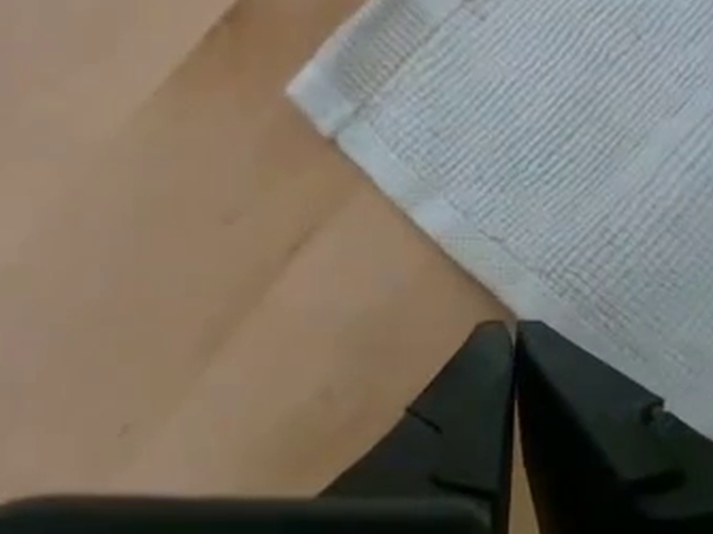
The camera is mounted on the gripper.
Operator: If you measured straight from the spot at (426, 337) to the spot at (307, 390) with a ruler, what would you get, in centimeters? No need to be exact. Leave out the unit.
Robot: 2
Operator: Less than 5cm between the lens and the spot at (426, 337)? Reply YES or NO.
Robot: NO
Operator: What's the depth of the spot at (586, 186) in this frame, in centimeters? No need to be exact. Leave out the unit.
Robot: 12
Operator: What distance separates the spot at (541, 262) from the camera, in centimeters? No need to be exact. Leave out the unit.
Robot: 12
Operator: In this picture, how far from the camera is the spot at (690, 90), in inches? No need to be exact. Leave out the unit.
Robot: 5
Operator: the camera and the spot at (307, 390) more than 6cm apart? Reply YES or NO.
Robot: YES
